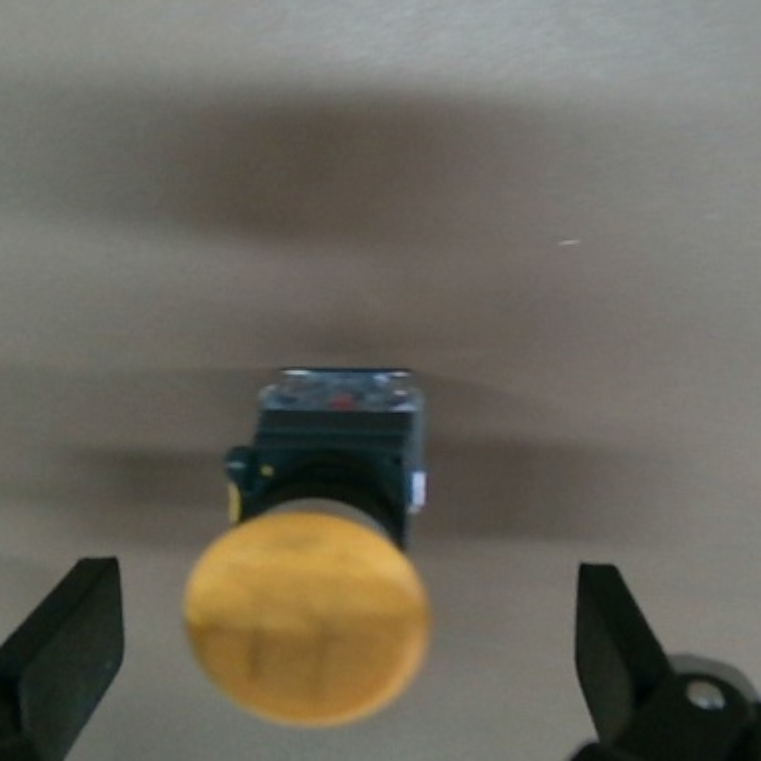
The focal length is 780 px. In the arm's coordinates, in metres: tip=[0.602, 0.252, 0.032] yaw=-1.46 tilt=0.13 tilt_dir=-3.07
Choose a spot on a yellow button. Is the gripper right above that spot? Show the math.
Yellow button: at (305, 613)
Where the gripper would land: (356, 583)
Offset right in the image ≈ -0.005 m
Offset up in the image ≈ 0.023 m, after correcting for the viewing angle (in raw pixels, the point is below the landing spot)
Image right, in the arm's axes = (cos(yaw), sin(yaw)) = (cos(-1.46), sin(-1.46)) = (0.111, -0.994)
Image up, in the arm's axes = (-sin(yaw), cos(yaw)) = (0.994, 0.111)
Move = offset right * image right + offset up * image up = -0.005 * (0.111, -0.994) + 0.023 * (0.994, 0.111) = (0.022, 0.008) m
New position = tip + move = (0.602, 0.252) + (0.022, 0.008) = (0.624, 0.260) m
Distance to move = sqrt(0.022^2 + 0.008^2) = 0.023 m
Lined up (within 0.02 m)? 0.023 >= 0.02, so no
